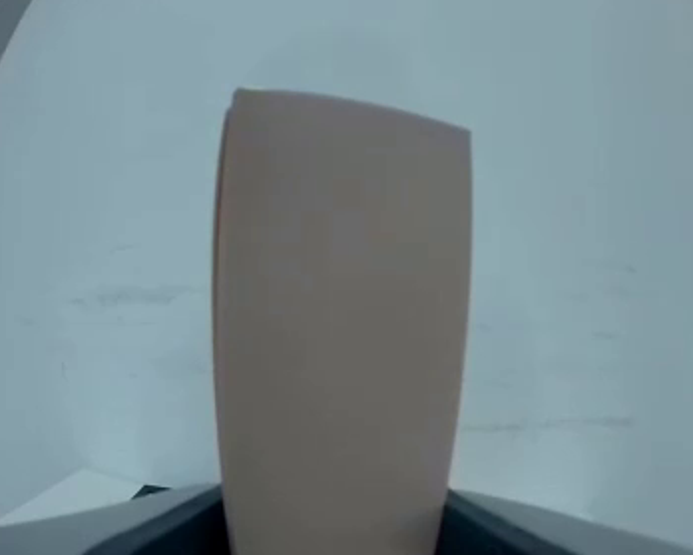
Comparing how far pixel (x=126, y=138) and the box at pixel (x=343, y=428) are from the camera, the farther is pixel (x=126, y=138).
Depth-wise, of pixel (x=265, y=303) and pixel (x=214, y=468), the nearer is pixel (x=265, y=303).
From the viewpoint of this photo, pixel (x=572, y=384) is 31.2 cm away.
